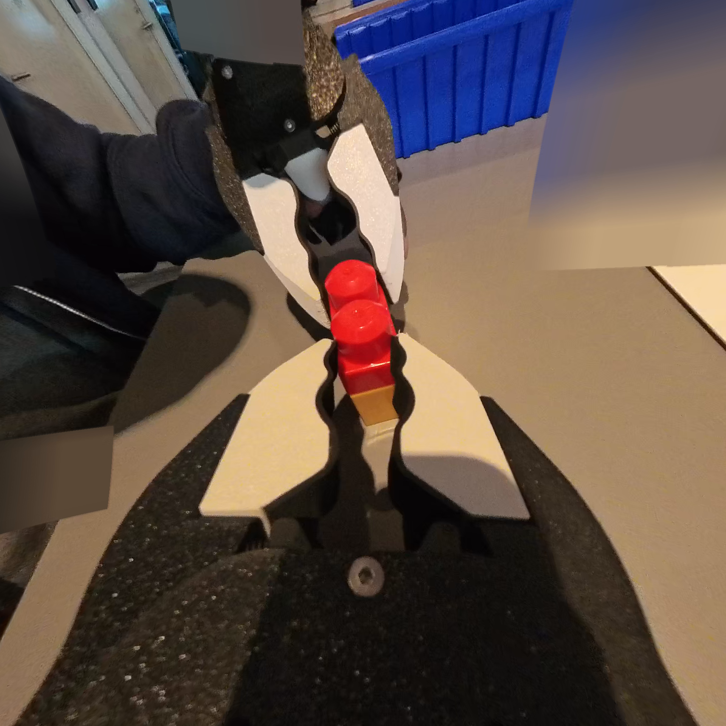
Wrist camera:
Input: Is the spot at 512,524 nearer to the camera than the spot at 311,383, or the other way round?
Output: The spot at 512,524
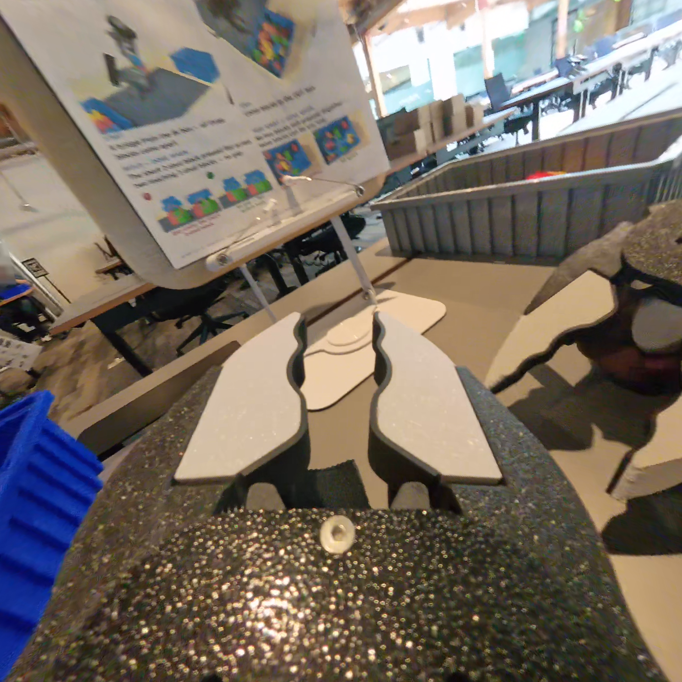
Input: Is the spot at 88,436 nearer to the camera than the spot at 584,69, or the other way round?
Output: The spot at 88,436
